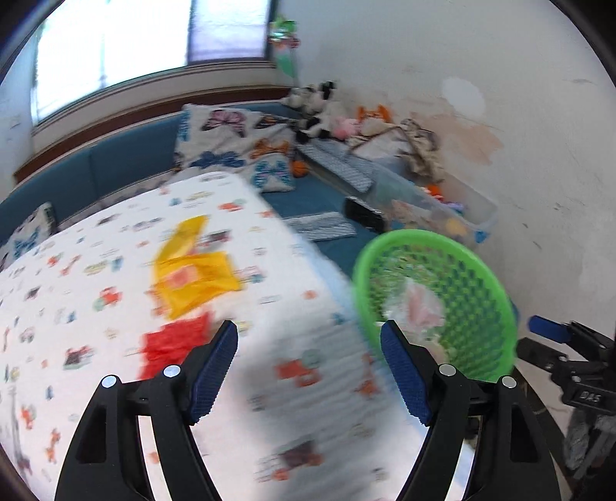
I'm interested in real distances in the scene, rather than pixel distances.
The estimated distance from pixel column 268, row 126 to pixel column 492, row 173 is 1011mm.
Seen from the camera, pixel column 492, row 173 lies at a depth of 617mm.
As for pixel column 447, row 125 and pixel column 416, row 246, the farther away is pixel column 447, row 125.
